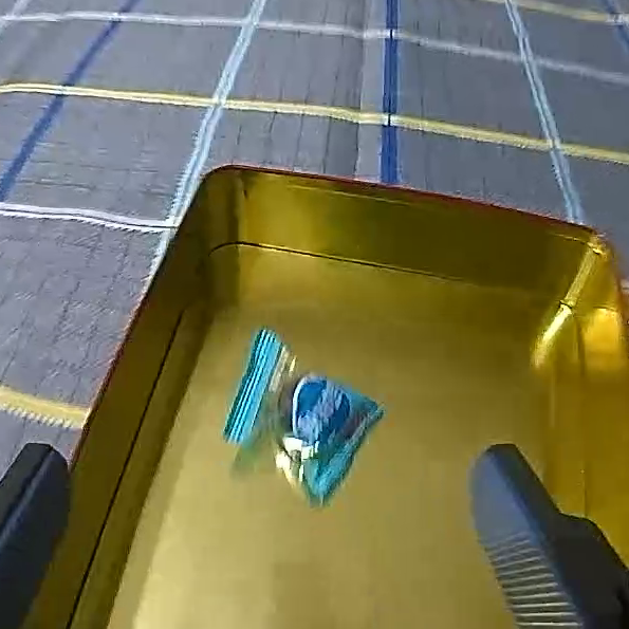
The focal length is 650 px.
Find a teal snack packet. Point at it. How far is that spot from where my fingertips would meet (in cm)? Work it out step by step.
Where the fingertips would meet: pixel (270, 452), depth ≈ 13.1 cm
Teal snack packet: pixel (302, 430), depth ≈ 23.0 cm
Forward = object depth - fingertip depth = 23.0 - 13.1 = 9.9 cm
Right of the fingertips ≈ 1.1 cm
Down from the fingertips ≈ 1.8 cm
Total distance = sqrt(forward^2 + right^2 + down^2) = sqrt(9.9^2 + 1.1^2 + 1.8^2) = 10.1 cm
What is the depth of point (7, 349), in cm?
26.9
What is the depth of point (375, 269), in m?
0.292
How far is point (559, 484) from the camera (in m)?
0.229
